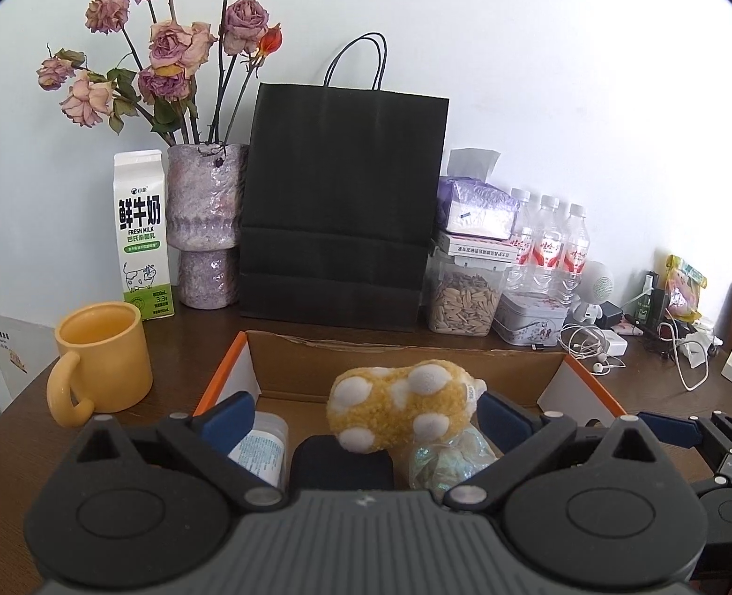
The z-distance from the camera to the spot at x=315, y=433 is 0.287 m.
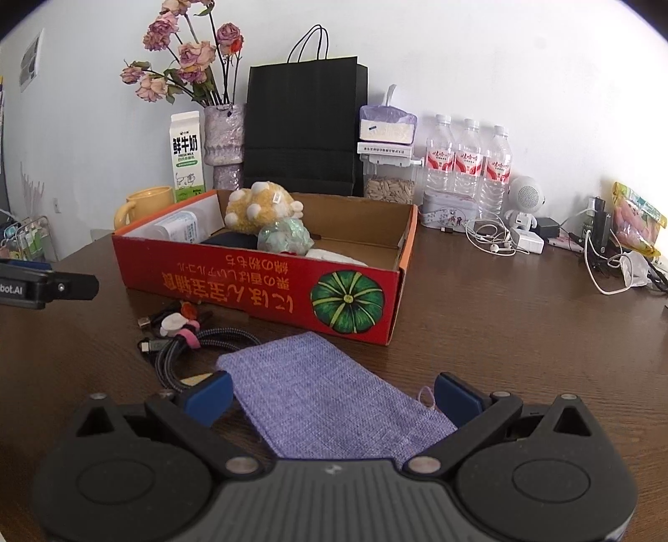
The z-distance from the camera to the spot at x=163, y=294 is 0.309 m.
